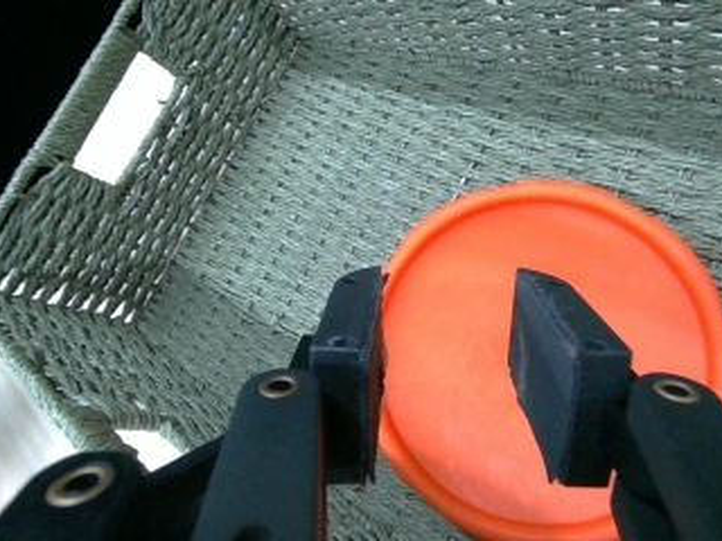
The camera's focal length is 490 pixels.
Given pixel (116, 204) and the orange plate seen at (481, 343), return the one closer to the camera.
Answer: The orange plate seen at (481, 343).
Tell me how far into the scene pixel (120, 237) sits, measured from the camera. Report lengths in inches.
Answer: 13.1 inches.
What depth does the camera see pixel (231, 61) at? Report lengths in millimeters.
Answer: 341 millimeters.
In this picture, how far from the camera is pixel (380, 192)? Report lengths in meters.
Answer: 0.294 meters.
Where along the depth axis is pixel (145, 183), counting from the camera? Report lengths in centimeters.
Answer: 33.1 centimeters.
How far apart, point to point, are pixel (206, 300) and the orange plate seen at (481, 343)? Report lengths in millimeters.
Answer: 202 millimeters.
